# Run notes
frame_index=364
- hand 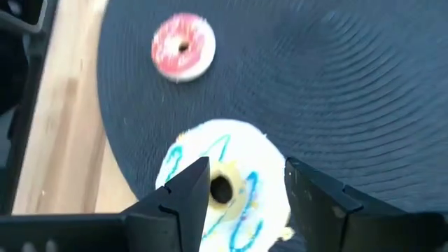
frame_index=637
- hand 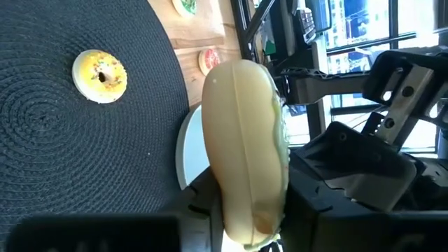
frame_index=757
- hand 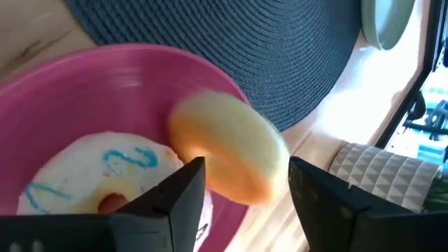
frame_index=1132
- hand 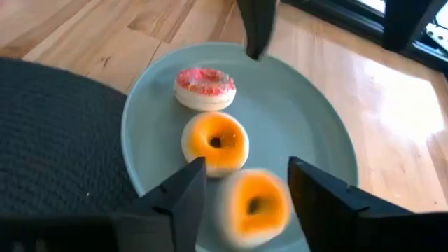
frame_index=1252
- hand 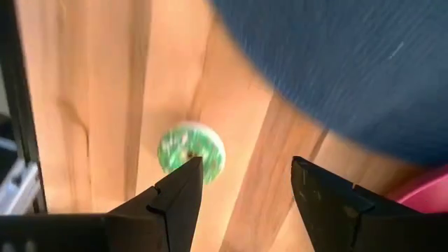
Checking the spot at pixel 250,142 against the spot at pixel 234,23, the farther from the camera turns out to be the spot at pixel 250,142.
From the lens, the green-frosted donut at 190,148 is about 0.14 metres away.
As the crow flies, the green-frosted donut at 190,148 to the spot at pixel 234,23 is 0.08 metres.
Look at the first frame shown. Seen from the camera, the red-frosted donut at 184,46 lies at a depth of 0.16 metres.
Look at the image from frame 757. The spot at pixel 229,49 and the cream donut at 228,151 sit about 0.09 metres from each other.
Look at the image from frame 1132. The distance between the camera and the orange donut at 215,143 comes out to 0.16 metres.
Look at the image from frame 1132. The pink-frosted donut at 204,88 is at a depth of 0.17 metres.
